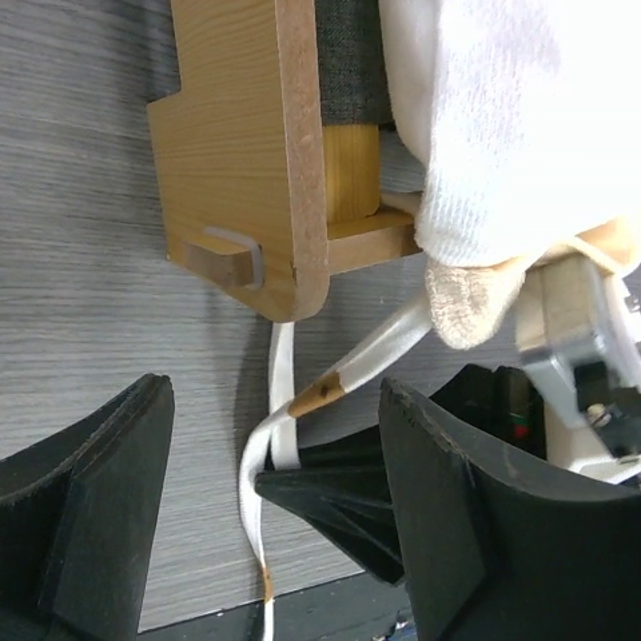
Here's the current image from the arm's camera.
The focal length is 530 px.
(1) Do I correct left or right to get aligned with the grey fabric near (353, 76)?
[A] left
[B] right
Solution: B
(2) How much more forward travel do the fingers need to be level with the grey fabric near (353, 76)?
[A] 7 cm
[B] 12 cm
Solution: A
